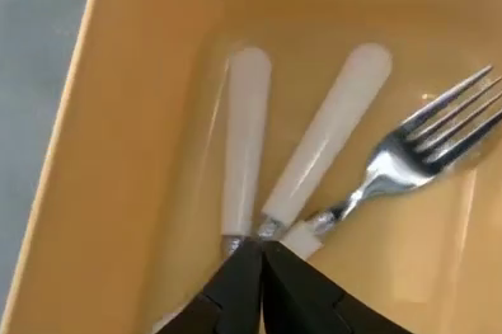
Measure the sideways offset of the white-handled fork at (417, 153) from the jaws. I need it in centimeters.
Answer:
right: 6.4
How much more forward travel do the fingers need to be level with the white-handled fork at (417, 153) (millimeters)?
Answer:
59
